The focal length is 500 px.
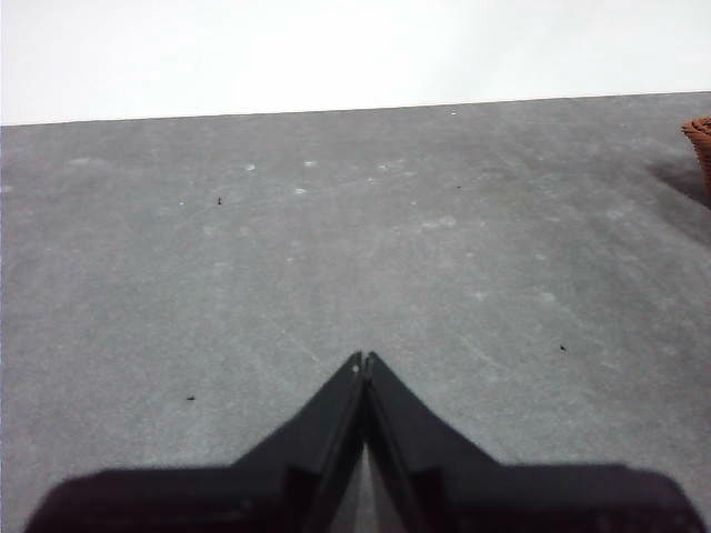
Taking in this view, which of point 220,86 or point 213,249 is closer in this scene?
point 213,249

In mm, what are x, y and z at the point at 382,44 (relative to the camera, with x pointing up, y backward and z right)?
(296, -673, 25)

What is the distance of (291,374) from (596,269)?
0.243m

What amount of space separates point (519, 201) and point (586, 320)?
0.176m

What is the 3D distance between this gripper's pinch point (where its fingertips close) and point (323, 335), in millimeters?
184

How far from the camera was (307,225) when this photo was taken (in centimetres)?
43.4

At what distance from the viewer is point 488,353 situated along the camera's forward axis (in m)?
0.304

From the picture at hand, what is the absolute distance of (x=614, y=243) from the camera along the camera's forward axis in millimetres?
414

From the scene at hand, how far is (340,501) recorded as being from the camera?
3.70 inches

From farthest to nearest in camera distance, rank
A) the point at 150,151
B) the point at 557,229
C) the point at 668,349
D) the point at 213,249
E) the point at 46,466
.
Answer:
1. the point at 150,151
2. the point at 557,229
3. the point at 213,249
4. the point at 668,349
5. the point at 46,466

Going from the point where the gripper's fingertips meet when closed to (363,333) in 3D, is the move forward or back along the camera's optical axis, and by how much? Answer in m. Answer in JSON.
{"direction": "forward", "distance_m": 0.184}

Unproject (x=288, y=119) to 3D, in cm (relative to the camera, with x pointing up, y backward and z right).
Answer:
(19.7, -67.3, -10.1)

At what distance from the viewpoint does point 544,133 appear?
2.084 feet

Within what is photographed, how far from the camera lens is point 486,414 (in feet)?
0.867

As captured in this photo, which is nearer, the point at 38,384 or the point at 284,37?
the point at 38,384

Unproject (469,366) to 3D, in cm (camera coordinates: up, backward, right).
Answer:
(-5.8, -29.3, 6.1)

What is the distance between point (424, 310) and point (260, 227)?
0.171 metres

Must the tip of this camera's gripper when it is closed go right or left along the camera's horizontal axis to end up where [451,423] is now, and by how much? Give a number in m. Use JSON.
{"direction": "right", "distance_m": 0.045}

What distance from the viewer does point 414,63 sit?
0.695 metres

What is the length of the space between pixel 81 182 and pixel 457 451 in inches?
20.61

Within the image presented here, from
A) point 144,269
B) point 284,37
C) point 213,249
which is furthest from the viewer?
point 284,37

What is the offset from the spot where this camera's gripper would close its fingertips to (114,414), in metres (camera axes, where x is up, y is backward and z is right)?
(-0.049, -0.129, -0.129)

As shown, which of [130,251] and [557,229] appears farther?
[557,229]

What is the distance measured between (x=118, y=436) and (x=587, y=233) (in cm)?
37.3

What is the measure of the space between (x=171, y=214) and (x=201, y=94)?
0.937ft

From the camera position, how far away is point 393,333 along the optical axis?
31.7 cm

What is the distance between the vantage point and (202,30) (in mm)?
622
